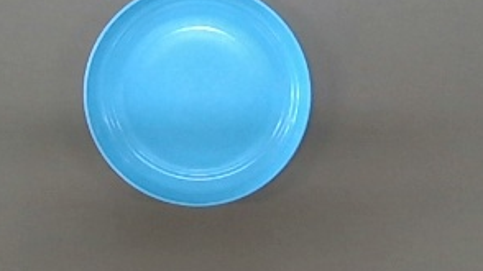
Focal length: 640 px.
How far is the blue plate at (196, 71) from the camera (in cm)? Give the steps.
True size ≈ 19.5 cm
Opposite edges: (84, 94), (309, 94)
Size in pixels = 309 − 84 = 225 px
Distance = focal length × true size / size in pixels = 640 × 19.5 / 225 = 55.5 cm
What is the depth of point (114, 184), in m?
0.586
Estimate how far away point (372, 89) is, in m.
0.572
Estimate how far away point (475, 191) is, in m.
0.581
